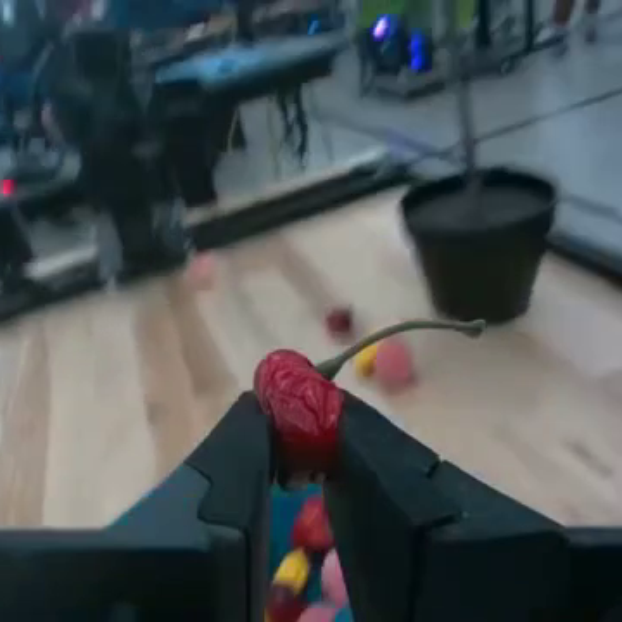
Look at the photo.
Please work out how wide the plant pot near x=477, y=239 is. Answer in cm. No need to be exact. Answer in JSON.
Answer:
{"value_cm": 10}
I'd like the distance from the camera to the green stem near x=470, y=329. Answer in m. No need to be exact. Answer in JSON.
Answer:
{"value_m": 0.47}
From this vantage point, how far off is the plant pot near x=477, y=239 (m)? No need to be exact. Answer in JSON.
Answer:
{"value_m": 0.41}
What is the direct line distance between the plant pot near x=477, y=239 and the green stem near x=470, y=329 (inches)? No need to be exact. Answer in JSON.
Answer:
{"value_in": 3}
